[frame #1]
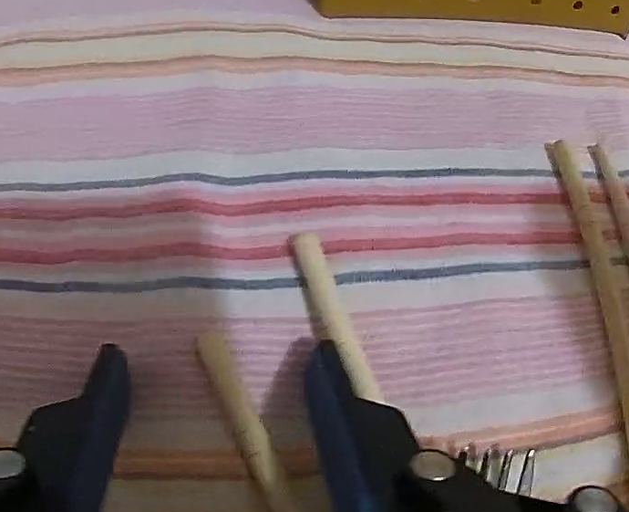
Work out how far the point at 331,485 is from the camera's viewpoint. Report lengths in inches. Depth: 3.7 inches.
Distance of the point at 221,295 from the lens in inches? 5.2 inches.
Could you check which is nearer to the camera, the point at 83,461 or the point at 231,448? The point at 83,461 is closer.
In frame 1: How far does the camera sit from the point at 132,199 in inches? 5.6 inches.
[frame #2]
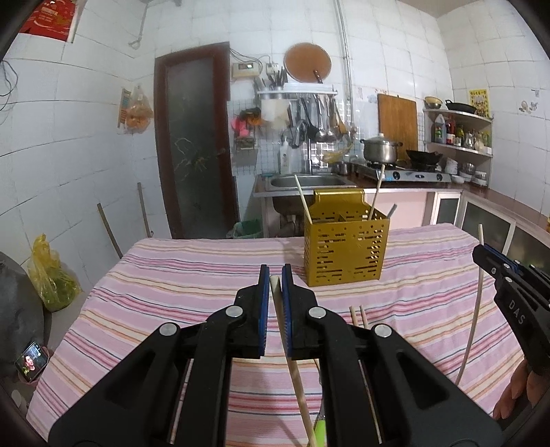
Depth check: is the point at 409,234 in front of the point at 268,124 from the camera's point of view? Yep.
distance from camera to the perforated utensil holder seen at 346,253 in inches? Roughly 14.3 inches from the viewpoint.
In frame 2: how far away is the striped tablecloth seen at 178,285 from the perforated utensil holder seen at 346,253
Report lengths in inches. Just about 13.1 inches.
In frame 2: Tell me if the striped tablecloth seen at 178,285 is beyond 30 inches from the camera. Nope.
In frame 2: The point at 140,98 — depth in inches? Approximately 48.5 inches.
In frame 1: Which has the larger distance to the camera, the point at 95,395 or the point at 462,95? The point at 462,95 is the more distant one.
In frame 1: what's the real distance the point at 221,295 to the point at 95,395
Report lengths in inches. Straight line: 1.8 inches.
